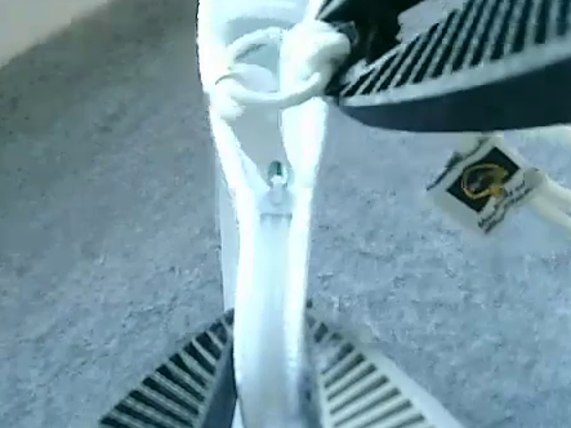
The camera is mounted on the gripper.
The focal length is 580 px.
[request] Is point (340, 370) nearer the camera than the spot near (275, 173), or is it the reverse? Format: JSON
[reply] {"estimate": "point (340, 370)"}
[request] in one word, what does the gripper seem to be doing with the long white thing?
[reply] gripping
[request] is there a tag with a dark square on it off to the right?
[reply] yes, there's a white tag with a dark square on the right side.
[request] Is it the case that point (79, 340) is closer to the camera than point (111, 106)? Format: JSON
[reply] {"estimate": true}
[request] At what distance from the camera does point (165, 178) appear, in centimeters? Format: JSON
[reply] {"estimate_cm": 41.6}
[request] the depth at the spot near (267, 282), in centimeters? Format: JSON
[reply] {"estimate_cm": 12.0}
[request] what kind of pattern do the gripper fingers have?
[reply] they have a row of dark and light ribs, like stripes.
